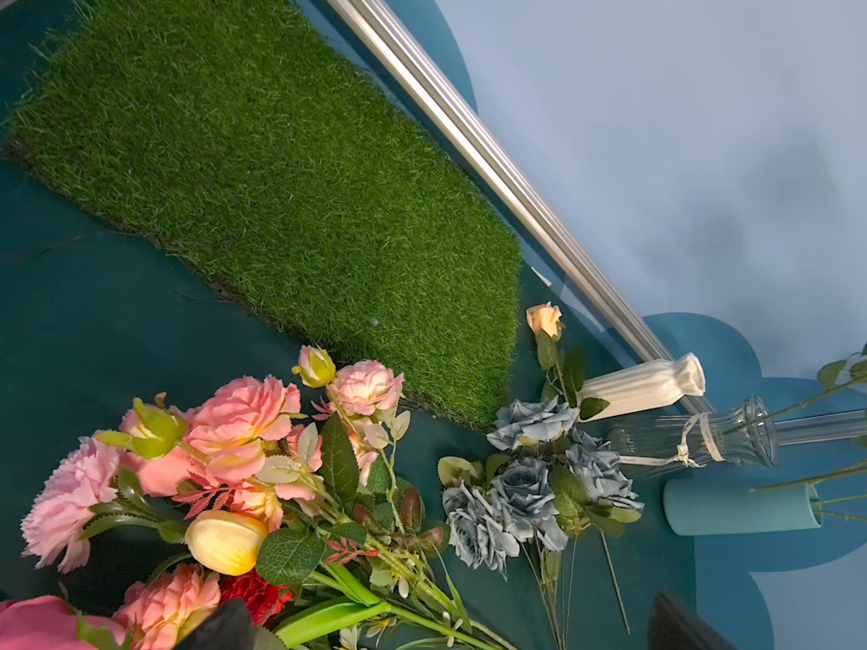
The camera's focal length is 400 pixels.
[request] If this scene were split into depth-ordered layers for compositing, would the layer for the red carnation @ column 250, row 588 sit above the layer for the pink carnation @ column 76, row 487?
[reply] Yes
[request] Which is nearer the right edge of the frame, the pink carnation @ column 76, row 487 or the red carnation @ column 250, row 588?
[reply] The red carnation
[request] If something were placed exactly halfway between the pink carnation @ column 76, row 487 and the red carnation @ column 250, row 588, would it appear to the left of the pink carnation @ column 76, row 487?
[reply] No
